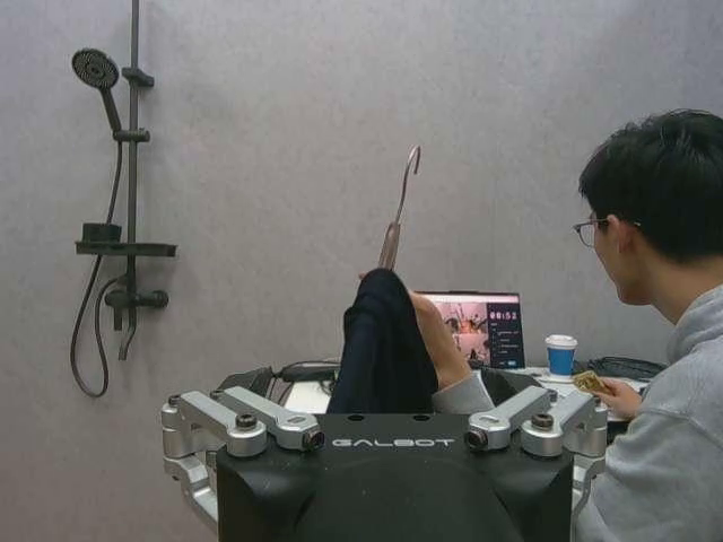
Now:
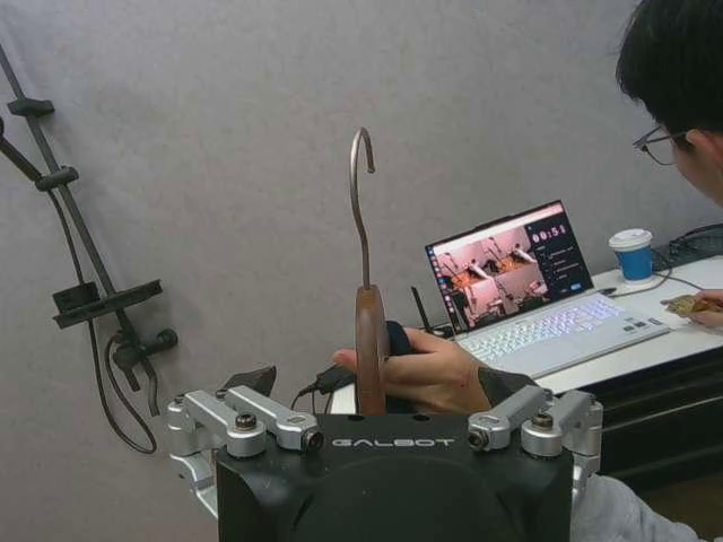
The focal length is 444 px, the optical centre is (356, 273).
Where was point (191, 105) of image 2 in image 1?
[263, 123]
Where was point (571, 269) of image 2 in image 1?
[511, 348]
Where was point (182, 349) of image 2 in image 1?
[167, 313]
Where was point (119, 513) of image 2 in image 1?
[33, 448]
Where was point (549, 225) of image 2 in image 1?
[505, 309]
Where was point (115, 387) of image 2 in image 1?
[96, 323]
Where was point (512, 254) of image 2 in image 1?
[471, 321]
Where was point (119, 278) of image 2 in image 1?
[142, 231]
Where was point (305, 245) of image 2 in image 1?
[308, 262]
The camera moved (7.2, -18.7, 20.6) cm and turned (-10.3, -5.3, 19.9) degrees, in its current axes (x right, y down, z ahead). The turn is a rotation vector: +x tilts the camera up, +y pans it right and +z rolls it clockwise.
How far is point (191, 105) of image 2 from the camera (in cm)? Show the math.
Same point in image 1: (263, 123)
Lens distortion: small
With the camera's turn undone = (263, 123) rotated by (10.3, 5.3, -19.9) degrees = (238, 70)
Shift in x = 238 - 191 = 47 px
Pixels from centre = 238 - 356 = -118 px
Depth = (focal length · move right - pixels from centre · move ahead) / shift = (444 · 7.2 - (-118) · 20.6) / 47 = (3196.8 - (-2430.8)) / 47 = 5627.6 / 47 = 119.7 cm
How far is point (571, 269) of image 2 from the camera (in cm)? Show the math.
Same point in image 1: (511, 348)
Lens distortion: small
With the camera's turn undone = (511, 348) rotated by (10.3, 5.3, -19.9) degrees = (561, 204)
Shift in y = 204 - 269 = -65 px
Pixels from centre = 204 - 273 = -69 px
Depth = (focal length · move down - pixels from centre · move ahead) / shift = (444 · (-18.7) - (-69) · 20.6) / (-65) = (-8302.8 - (-1421.4)) / (-65) = -6881.4 / (-65) = 105.9 cm
